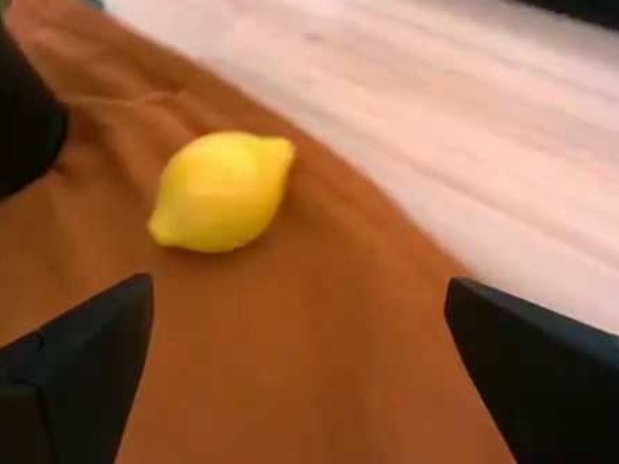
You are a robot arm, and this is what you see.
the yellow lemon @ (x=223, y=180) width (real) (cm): 4.5
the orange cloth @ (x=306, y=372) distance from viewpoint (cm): 15.3
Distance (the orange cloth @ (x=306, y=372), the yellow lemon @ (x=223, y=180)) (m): 0.073
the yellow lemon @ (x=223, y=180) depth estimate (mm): 160
